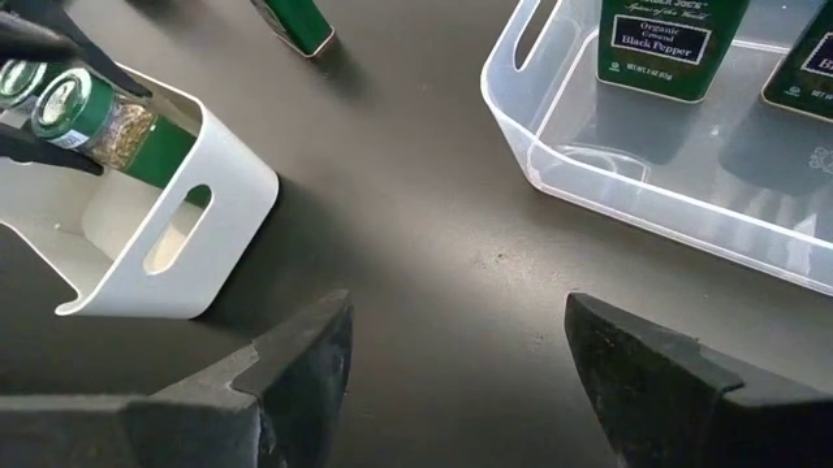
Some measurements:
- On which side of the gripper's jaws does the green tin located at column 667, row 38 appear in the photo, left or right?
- Right
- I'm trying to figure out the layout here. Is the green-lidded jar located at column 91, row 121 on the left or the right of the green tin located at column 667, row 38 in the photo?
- Left
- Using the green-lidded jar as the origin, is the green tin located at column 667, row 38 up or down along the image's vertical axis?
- Up
